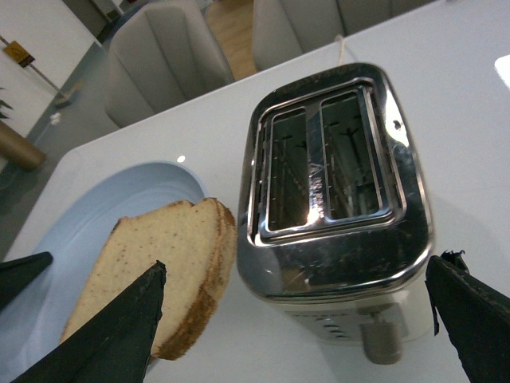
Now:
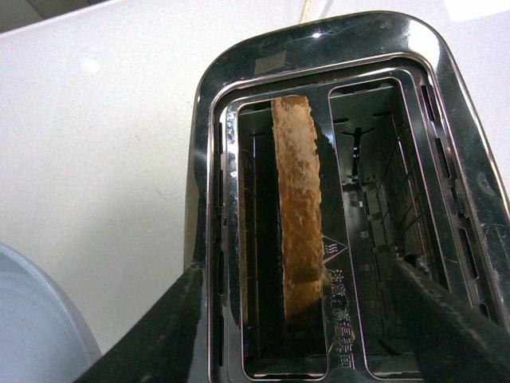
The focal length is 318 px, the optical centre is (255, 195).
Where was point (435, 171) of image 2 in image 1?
[372, 129]
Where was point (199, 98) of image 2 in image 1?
[253, 117]
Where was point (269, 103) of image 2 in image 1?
[289, 113]
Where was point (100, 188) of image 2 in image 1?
hidden
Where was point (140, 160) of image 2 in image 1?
[219, 188]
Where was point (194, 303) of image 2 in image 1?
on the gripper
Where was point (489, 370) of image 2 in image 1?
on the gripper
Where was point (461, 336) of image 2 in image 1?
on the gripper
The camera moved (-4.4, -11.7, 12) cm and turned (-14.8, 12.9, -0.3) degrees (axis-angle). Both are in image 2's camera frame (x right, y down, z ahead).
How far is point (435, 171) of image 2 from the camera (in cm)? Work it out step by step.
Same point in image 1: (372, 129)
Lens distortion: small
Corrected for the turn = (372, 129) rotated by (14.8, -12.9, 0.3) degrees = (303, 43)
Shift in x = 303 - 435 = -132 px
Pixels from centre = 303 - 255 = 48 px
Depth = (focal length · move right - pixels from centre · move ahead) / shift = (318 · (-4.4) - 48 · 12) / (-132) = (-1399.2 - 576) / (-132) = -1975.2 / (-132) = 15.0 cm
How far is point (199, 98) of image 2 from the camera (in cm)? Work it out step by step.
Same point in image 1: (253, 117)
Lens distortion: small
Corrected for the turn = (253, 117) rotated by (14.8, -12.9, 0.3) degrees = (176, 17)
Shift in y = 17 - 98 = -81 px
Pixels from centre = 17 - 195 = -178 px
Depth = (focal length · move down - pixels from centre · move ahead) / shift = (318 · (-11.7) - (-178) · 12) / (-81) = (-3720.6 - (-2136)) / (-81) = -1584.6 / (-81) = 19.6 cm
